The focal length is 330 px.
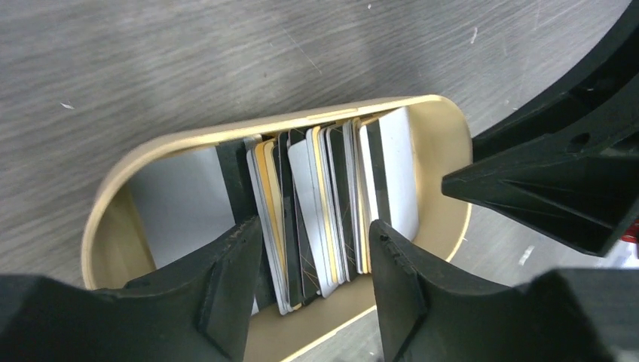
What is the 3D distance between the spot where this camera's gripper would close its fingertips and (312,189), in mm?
17

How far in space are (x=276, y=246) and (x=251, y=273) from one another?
0.04 meters

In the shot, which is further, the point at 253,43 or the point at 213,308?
the point at 253,43

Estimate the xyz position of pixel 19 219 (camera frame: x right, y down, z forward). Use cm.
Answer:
(-10.8, 1.3, 11.6)

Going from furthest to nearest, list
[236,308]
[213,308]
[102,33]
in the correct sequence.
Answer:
[102,33] → [236,308] → [213,308]

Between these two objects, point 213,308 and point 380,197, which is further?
point 380,197

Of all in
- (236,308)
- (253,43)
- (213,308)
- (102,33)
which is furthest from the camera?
(253,43)

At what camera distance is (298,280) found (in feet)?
0.53

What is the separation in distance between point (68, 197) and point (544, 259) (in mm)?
452

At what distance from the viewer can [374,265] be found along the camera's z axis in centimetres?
11.5

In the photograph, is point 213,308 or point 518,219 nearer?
point 213,308

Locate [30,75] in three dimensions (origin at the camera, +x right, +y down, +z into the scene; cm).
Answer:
(-9.9, -3.7, 11.0)

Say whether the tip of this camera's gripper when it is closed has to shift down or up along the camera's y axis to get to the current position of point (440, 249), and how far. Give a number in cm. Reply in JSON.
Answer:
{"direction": "down", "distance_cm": 2.2}

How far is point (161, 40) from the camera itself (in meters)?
0.13

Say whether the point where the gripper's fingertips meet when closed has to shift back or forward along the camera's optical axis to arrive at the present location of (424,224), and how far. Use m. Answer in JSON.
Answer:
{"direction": "forward", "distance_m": 0.054}

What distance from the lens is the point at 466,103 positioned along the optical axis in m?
0.24

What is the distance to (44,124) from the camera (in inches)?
4.52

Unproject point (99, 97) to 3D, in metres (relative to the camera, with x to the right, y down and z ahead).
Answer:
(-0.083, -0.032, 0.122)

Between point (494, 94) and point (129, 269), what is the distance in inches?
10.95

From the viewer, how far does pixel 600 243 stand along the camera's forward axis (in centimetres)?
14.5

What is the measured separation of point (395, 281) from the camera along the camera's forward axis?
86 millimetres

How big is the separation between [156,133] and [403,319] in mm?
118

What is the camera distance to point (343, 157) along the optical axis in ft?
0.52

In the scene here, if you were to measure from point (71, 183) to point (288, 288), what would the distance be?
0.10 m

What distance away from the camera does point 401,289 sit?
3.13 inches

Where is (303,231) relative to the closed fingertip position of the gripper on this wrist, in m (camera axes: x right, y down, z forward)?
(-0.005, 0.005, 0.009)

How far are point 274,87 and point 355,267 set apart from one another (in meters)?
0.10
